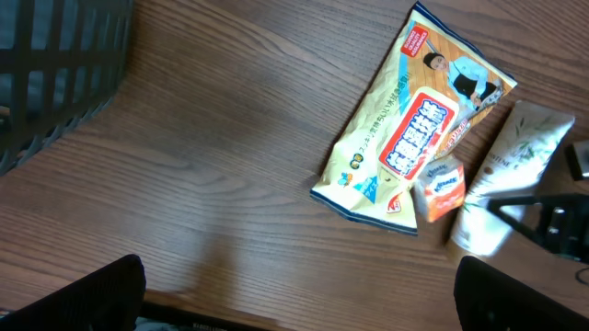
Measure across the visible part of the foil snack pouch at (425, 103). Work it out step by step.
Real span: about 23.5 cm
Edge pixels: (349, 219), (467, 41)
Span in pixels = sqrt((467 - 349)^2 + (219 - 41)^2) = 214 px
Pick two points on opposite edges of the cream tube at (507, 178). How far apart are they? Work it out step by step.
Real span: about 20.4 cm
Edge pixels: (464, 254), (547, 108)
Span in pixels = sqrt((547 - 464)^2 + (254 - 108)^2) = 168 px
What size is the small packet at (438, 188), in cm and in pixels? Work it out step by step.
Real span: about 5.9 cm
Edge pixels: (417, 201), (463, 174)
Span in pixels = sqrt((463 - 417)^2 + (201 - 174)^2) = 53 px
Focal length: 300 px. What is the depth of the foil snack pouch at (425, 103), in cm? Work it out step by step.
Distance from the camera = focal length * real span / span in pixels = 300 * 23.5 / 214 = 32.9 cm
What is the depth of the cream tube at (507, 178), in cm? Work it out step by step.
Distance from the camera = focal length * real span / span in pixels = 300 * 20.4 / 168 = 36.4 cm
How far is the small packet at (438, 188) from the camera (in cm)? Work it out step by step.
Distance from the camera = focal length * real span / span in pixels = 300 * 5.9 / 53 = 33.4 cm
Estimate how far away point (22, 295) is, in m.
0.369
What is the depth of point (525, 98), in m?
0.355
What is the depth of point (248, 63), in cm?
30.8
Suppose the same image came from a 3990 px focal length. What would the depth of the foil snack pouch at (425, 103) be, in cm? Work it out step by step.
Distance from the camera = focal length * real span / span in pixels = 3990 * 23.5 / 214 = 438.2 cm
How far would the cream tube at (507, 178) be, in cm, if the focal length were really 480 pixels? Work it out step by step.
Distance from the camera = focal length * real span / span in pixels = 480 * 20.4 / 168 = 58.3 cm
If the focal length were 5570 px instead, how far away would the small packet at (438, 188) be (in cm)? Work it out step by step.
Distance from the camera = focal length * real span / span in pixels = 5570 * 5.9 / 53 = 620.1 cm
